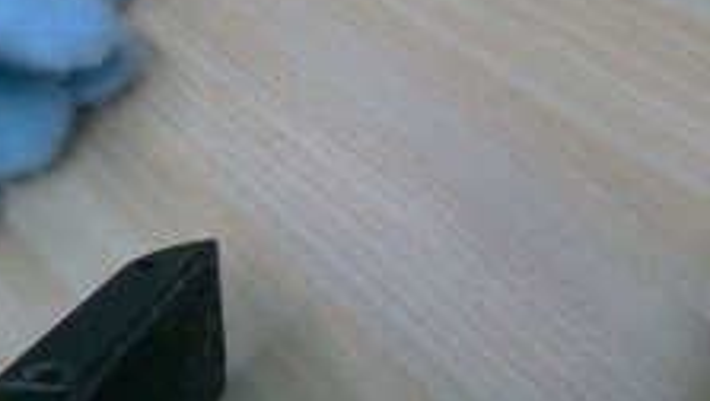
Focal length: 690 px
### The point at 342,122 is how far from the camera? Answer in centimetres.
Close to 12.8 centimetres.

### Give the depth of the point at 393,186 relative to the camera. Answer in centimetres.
The point at 393,186 sits about 12.1 centimetres away.

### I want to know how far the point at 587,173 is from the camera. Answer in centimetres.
It's roughly 11.8 centimetres from the lens.

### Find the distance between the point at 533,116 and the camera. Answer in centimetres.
Looks like 12.6 centimetres.

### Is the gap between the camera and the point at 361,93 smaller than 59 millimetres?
Nope

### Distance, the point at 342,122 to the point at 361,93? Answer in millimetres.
7 millimetres or so.

